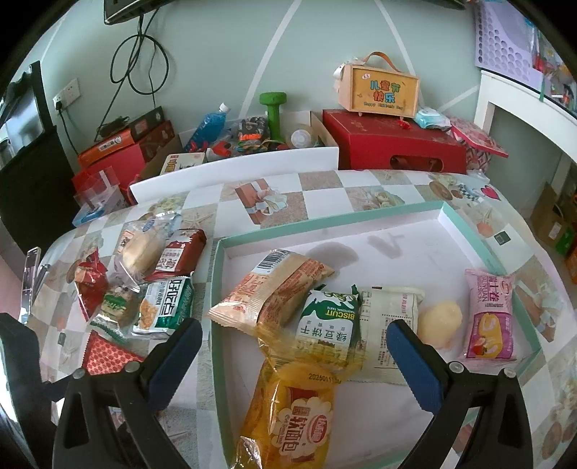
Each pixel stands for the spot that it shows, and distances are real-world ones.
Between the spot at pixel 343,68 and the spot at pixel 366,191, the distance is 15.3 inches.
The actual distance between the spot at pixel 260,242 and the spot at pixel 313,334 is close to 4.7 inches.
The camera's distance to the spot at pixel 343,68 is greater than its distance to the spot at pixel 342,292 by 7.8 inches.
